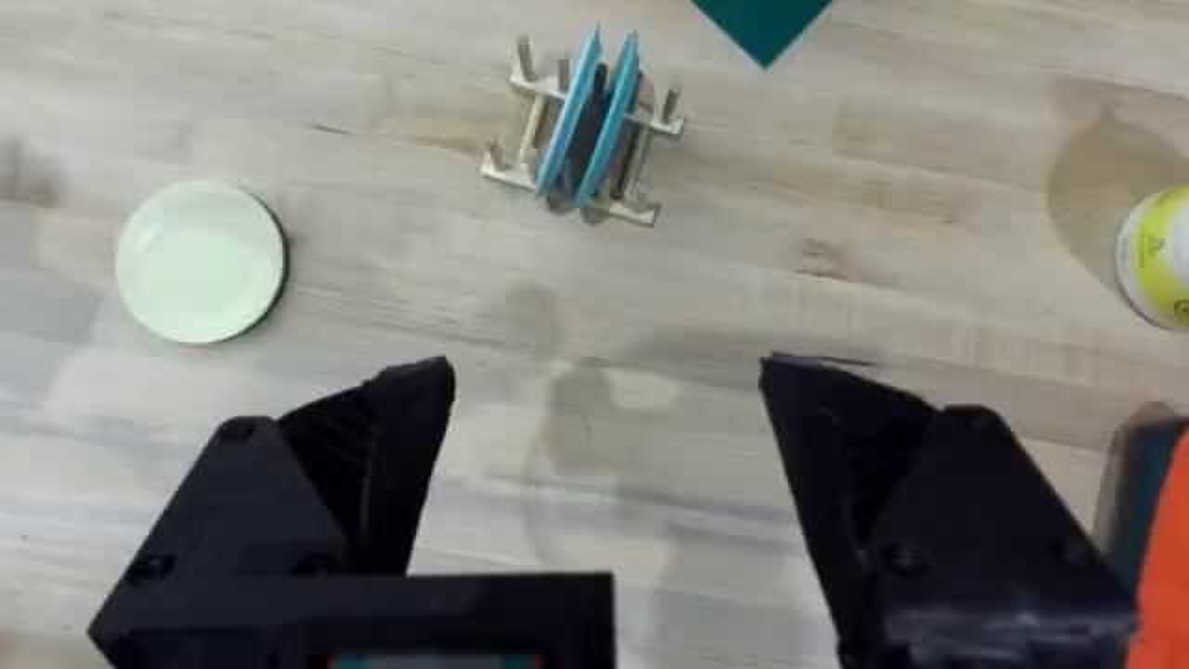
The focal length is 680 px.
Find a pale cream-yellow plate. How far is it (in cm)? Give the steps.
Pixel: (199, 253)
Edges: (117, 262), (285, 262)
Apparent size = 285 - 117 = 168 px
Physical size ≈ 11.9 cm
Depth = focal length · physical size / apparent size = 680 · 11.9 / 168 = 48.2 cm
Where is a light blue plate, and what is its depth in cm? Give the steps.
Pixel: (625, 71)
Edges: (588, 198), (636, 37)
Apparent size = √((636 - 588)² + (198 - 37)²) = 168 px
Physical size ≈ 9.8 cm
Depth = focal length · physical size / apparent size = 680 · 9.8 / 168 = 39.7 cm
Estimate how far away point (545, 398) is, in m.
0.482
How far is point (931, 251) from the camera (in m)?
0.497
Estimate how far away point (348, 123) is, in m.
0.491
